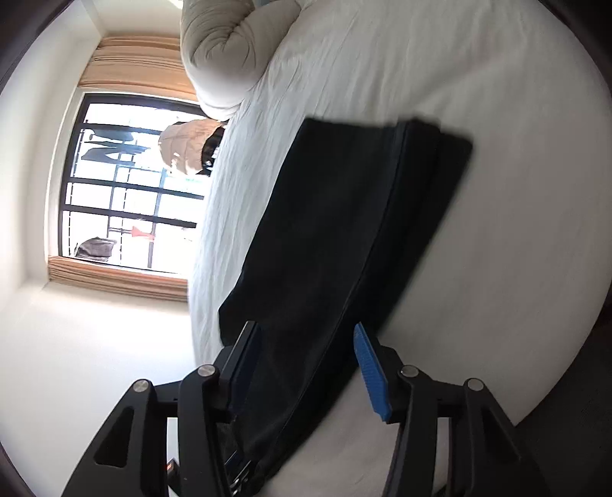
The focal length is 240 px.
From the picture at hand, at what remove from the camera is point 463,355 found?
83mm

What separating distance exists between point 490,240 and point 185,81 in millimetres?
2340

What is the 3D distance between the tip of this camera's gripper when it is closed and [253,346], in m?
0.04

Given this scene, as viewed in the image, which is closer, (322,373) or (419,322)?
(419,322)

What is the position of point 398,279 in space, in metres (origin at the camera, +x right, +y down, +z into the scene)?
(0.049, 0.009, 0.121)

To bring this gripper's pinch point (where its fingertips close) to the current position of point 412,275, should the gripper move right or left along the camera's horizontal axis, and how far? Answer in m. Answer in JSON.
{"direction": "right", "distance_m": 0.054}

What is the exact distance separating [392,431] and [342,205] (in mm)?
147

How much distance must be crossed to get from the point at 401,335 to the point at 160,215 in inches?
107.37

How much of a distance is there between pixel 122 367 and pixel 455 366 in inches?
74.13

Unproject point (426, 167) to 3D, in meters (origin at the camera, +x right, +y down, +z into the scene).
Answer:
(0.063, -0.052, 0.108)

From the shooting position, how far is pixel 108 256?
2.22 metres

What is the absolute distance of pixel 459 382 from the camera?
0.263 feet

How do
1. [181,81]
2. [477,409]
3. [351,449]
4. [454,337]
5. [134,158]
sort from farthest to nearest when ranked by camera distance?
[134,158] → [181,81] → [351,449] → [454,337] → [477,409]

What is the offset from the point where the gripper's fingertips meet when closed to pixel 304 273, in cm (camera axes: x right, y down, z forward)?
(-0.4, -2.9, 5.0)

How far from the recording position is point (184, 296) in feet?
7.25

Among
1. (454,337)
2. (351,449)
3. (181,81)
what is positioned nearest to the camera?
(454,337)

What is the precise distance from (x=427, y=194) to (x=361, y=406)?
0.430ft

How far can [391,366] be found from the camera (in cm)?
7.9

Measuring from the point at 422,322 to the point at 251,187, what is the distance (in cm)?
36.1

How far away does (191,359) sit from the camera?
1.60 metres

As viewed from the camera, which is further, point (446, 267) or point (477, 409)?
point (446, 267)

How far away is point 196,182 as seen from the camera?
2183mm

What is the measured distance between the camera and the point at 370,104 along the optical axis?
6.15 inches

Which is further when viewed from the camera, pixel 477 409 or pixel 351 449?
pixel 351 449

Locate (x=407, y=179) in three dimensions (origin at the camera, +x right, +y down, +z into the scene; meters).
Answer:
(0.052, -0.044, 0.110)

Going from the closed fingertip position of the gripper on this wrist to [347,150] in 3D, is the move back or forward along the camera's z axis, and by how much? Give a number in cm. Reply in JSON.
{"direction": "forward", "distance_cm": 3.4}

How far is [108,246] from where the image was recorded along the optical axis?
7.192 feet
